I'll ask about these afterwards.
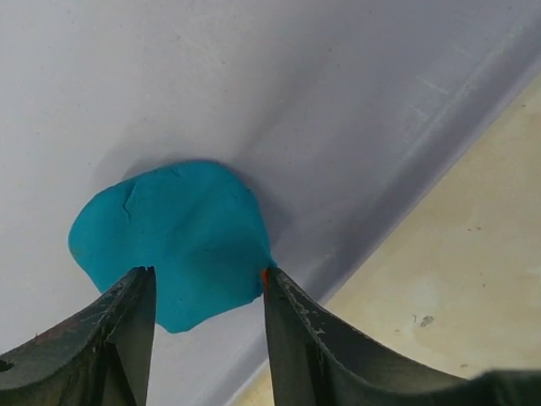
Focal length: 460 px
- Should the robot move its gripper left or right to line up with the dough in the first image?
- Left.
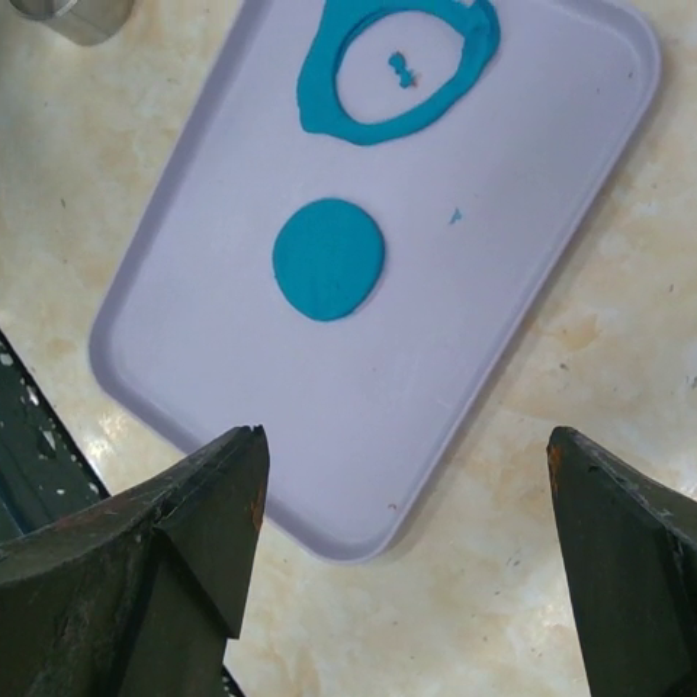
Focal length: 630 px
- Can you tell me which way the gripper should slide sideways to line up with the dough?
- Right.
